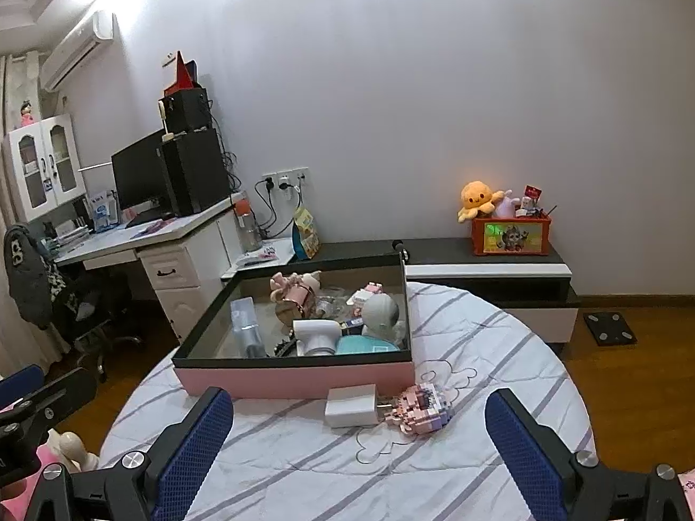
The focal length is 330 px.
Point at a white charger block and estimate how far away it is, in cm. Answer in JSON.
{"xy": [351, 406], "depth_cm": 30.3}
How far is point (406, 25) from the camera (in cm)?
100.4
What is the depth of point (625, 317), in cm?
132.6
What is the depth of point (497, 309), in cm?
43.1
